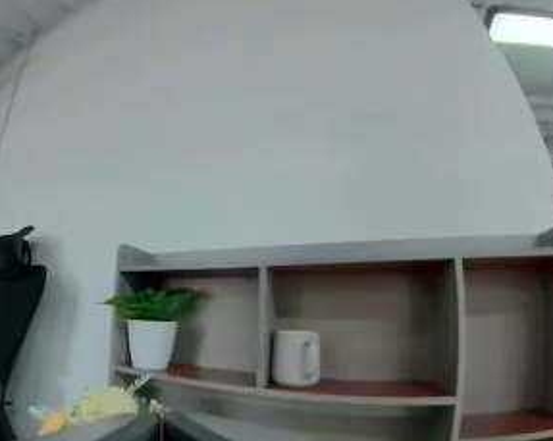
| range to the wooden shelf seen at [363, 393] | 0.43 m |
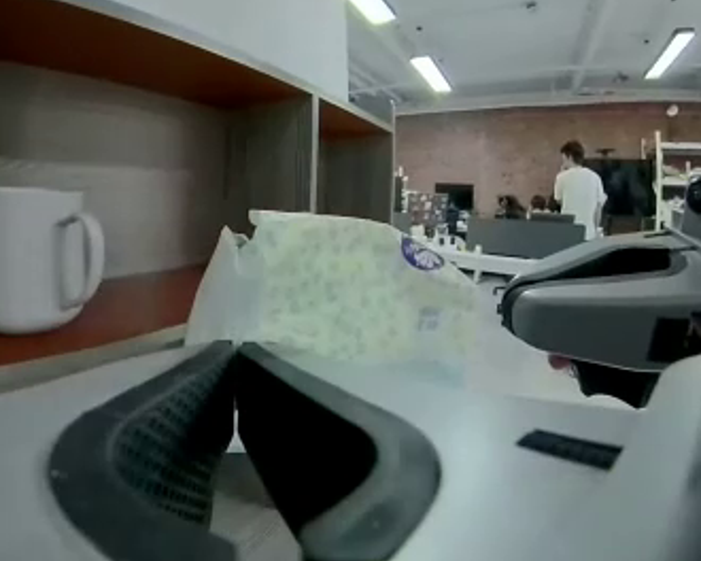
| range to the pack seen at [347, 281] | 0.14 m |
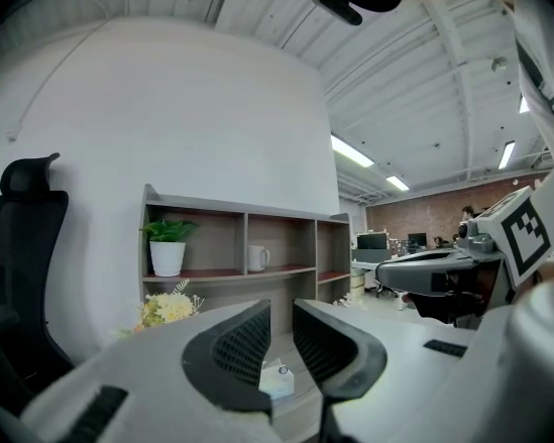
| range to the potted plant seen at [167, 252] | 0.36 m |
